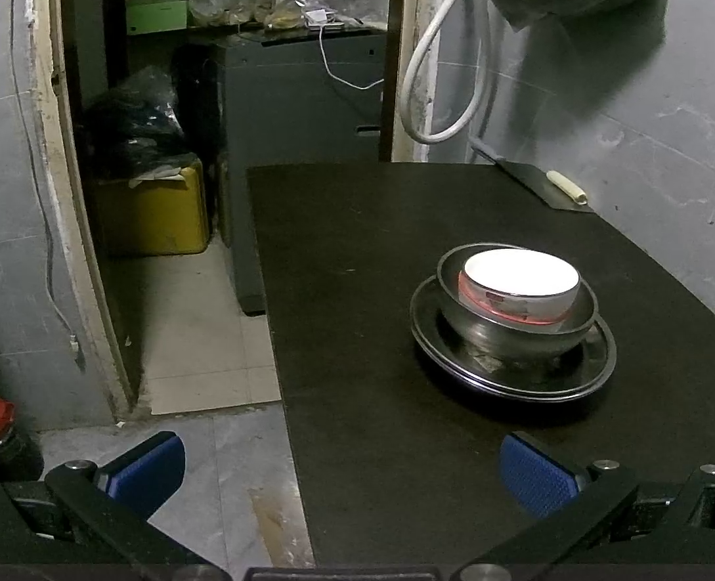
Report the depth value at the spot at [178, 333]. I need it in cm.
Around 154.0 cm

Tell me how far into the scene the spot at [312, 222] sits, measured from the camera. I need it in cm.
Around 56.3 cm

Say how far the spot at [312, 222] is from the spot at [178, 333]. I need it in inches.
Around 44.7 in

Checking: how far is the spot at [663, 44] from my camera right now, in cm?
Around 48.2 cm

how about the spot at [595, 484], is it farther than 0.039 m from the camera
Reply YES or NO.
YES

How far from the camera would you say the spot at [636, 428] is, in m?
Around 0.320 m

